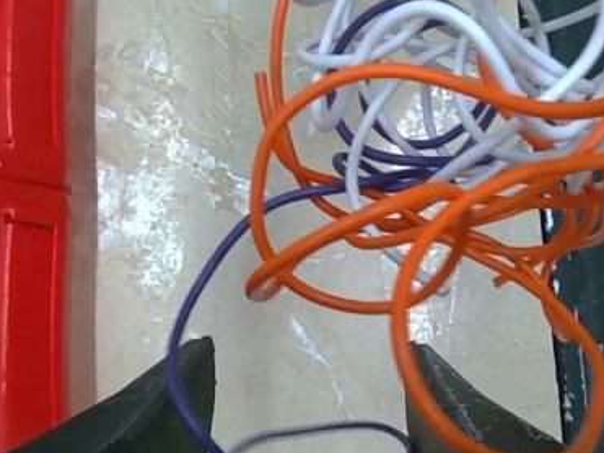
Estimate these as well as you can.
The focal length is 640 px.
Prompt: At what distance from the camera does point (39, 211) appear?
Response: around 25.7 cm

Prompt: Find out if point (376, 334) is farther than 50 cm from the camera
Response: no

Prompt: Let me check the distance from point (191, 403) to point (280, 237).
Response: around 18.1 cm

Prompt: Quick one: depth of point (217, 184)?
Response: around 30.2 cm

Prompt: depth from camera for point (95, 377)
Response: around 28.5 cm

